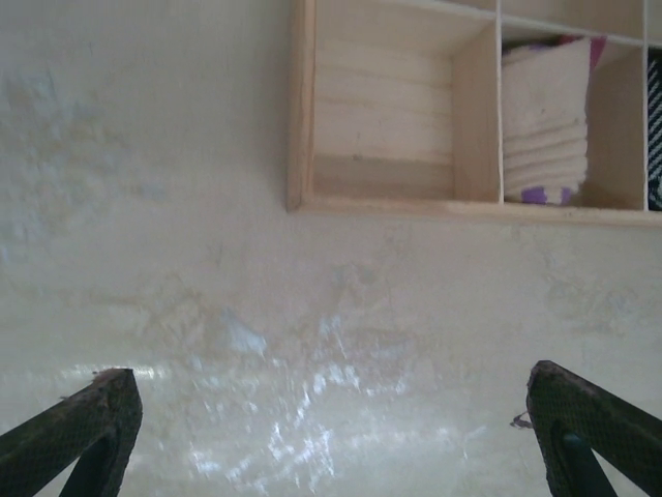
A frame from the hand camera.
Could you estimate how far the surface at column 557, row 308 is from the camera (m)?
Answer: Roughly 0.297 m from the viewpoint.
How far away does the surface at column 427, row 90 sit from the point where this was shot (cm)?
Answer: Close to 26.9 cm.
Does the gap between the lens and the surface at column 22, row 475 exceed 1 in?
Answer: yes
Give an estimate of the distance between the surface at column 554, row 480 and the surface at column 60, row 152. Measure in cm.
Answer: ~25.5 cm
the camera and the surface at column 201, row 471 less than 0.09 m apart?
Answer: no
